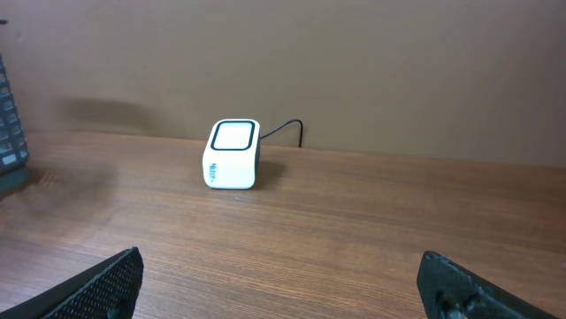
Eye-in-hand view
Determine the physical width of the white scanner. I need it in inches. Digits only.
3.7
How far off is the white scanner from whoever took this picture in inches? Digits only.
18.8
